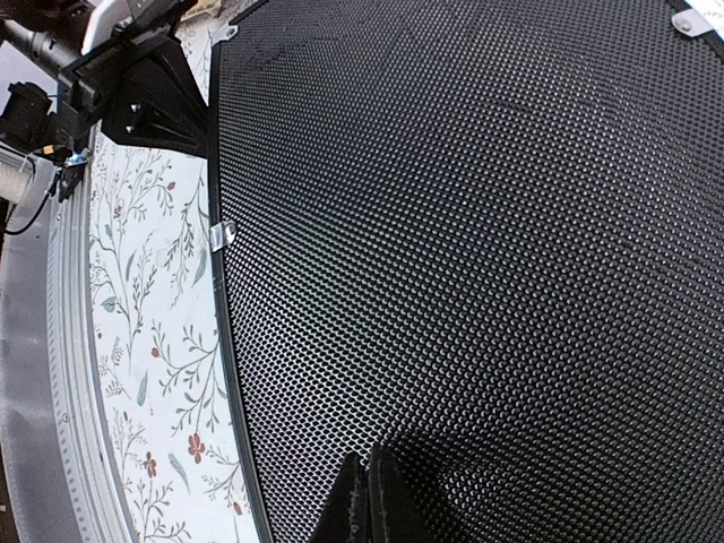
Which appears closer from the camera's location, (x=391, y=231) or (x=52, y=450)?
(x=391, y=231)

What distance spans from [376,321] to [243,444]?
6.3cm

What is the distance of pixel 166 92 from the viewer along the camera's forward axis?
190 millimetres

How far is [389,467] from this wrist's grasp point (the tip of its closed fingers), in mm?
15

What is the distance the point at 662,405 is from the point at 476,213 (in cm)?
6.9

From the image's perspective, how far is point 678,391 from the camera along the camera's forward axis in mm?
65

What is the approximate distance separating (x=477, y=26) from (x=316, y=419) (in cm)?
14.3

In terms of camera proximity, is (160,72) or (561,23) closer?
(561,23)

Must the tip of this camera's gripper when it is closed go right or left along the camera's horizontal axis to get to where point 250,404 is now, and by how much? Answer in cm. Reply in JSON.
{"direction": "left", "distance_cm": 3.9}

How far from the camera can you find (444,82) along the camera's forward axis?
0.12 meters

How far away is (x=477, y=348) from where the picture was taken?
0.09 metres

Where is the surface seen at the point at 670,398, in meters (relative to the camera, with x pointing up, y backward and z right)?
(-0.030, -0.065, 0.070)

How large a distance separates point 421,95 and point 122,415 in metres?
0.31

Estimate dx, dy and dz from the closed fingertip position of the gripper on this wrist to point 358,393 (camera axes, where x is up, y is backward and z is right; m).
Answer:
(0.018, -0.010, -0.003)

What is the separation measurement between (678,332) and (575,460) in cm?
3.9

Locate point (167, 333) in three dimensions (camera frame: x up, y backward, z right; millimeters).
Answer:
(-45, -243, -137)

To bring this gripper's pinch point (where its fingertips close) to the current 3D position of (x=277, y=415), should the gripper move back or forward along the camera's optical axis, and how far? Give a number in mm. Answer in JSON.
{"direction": "forward", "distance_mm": 21}

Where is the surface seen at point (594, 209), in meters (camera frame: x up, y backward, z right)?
(0.015, -0.085, 0.058)

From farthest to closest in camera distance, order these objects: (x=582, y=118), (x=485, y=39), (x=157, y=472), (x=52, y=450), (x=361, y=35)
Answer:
(x=52, y=450), (x=157, y=472), (x=361, y=35), (x=485, y=39), (x=582, y=118)

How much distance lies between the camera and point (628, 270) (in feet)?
0.25

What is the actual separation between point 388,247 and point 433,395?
0.142 ft

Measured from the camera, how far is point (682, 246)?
7.2 centimetres

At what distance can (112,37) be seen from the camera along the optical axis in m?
0.17

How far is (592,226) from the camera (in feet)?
0.28

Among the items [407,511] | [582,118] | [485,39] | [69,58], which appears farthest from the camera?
[69,58]

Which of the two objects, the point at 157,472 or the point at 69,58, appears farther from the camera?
the point at 157,472

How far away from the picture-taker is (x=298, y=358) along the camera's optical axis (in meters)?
0.12
